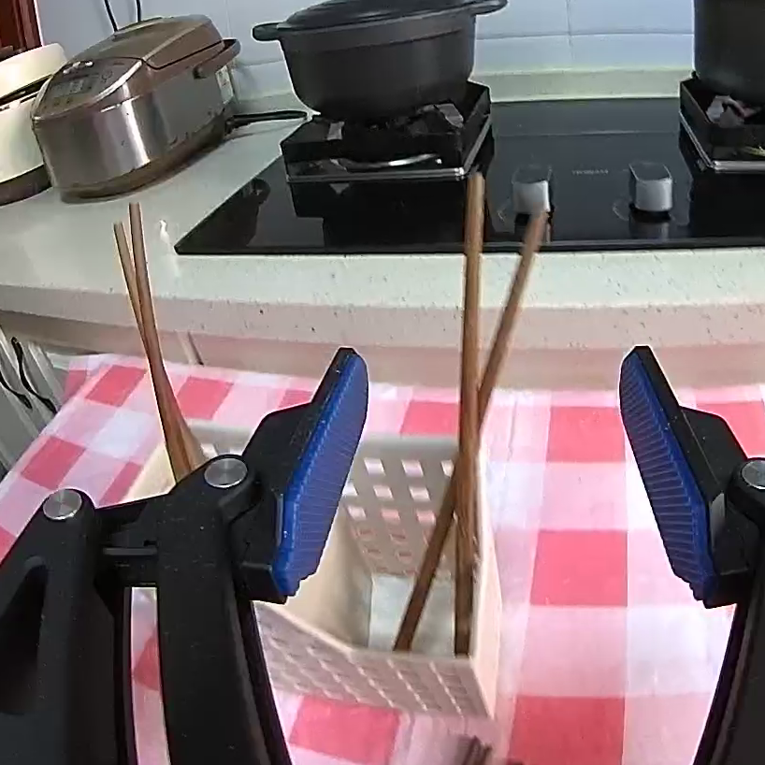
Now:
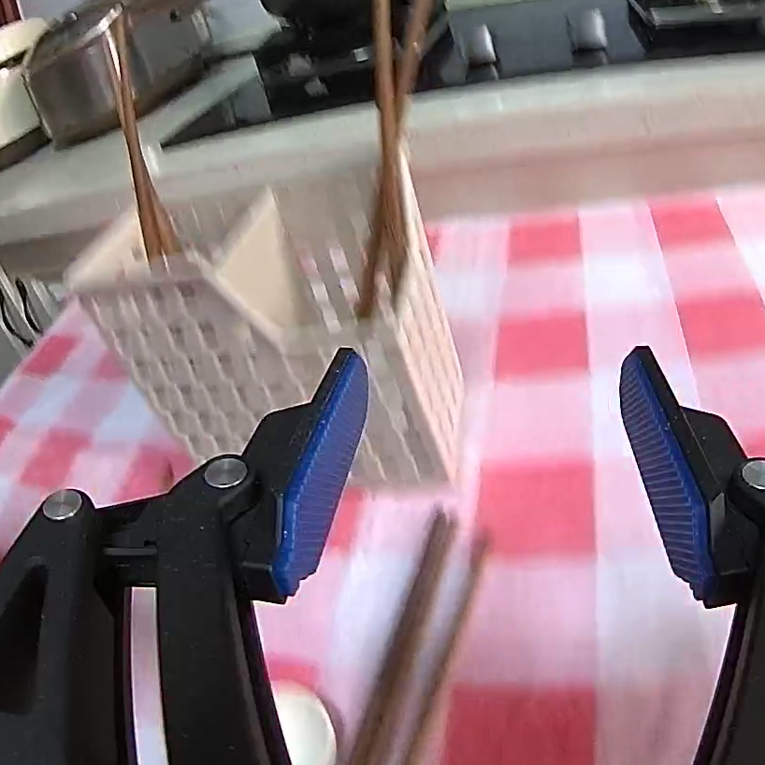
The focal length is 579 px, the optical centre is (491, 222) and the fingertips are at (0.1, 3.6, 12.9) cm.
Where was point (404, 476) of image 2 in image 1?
[444, 709]
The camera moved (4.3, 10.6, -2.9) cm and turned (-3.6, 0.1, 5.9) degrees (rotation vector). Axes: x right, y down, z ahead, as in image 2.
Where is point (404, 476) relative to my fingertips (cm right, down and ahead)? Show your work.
Match in image 1: (444, 709)
Lens distortion: too large to triangulate
Depth by eye: about 25.2 cm
Right of the camera: about -4.1 cm
Down from the camera: about 12.0 cm
Offset = (right, down, depth) - fingertips = (-4.1, 12.0, 25.2) - (0.1, 3.6, 12.9) = (-4.2, 8.4, 12.3) cm
Would closing now pinch that exact spot? no
